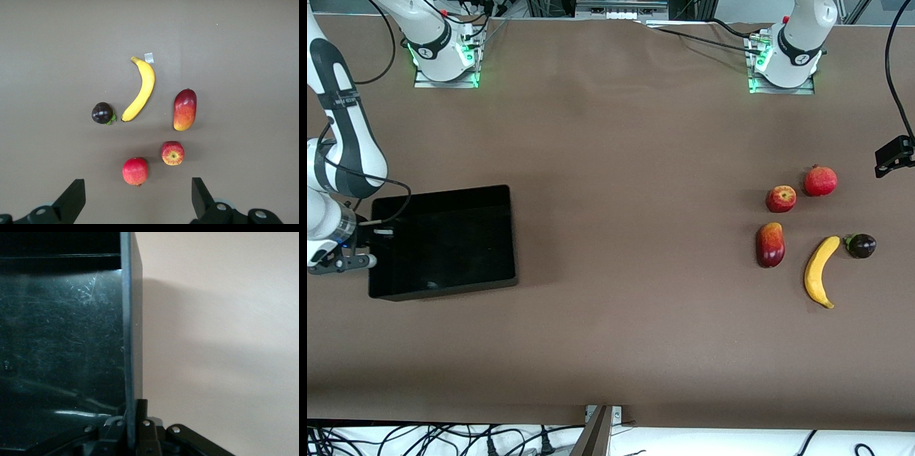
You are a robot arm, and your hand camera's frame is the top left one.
From the end effector fingertips to the yellow banana at column 141, row 90 it is 373 mm.
To aim the arm at the mango at column 185, row 109, jog it 104 mm right and 44 mm up.
Depth-wise, along the approach, the mango at column 185, row 109 lies in front of the fingers by 335 mm.
The distance from the fingertips to the red pomegranate at column 136, row 171 is 366 mm.
The separation between the fingertips and the apple at column 173, row 153 measures 357 mm.
In the left-right direction, the dark purple fruit at column 102, row 113 is displaced from the claw by 126 mm left.
In the gripper's frame, the dark purple fruit at column 102, row 113 sits relative to its pointing line, up or down, at 33 mm up.
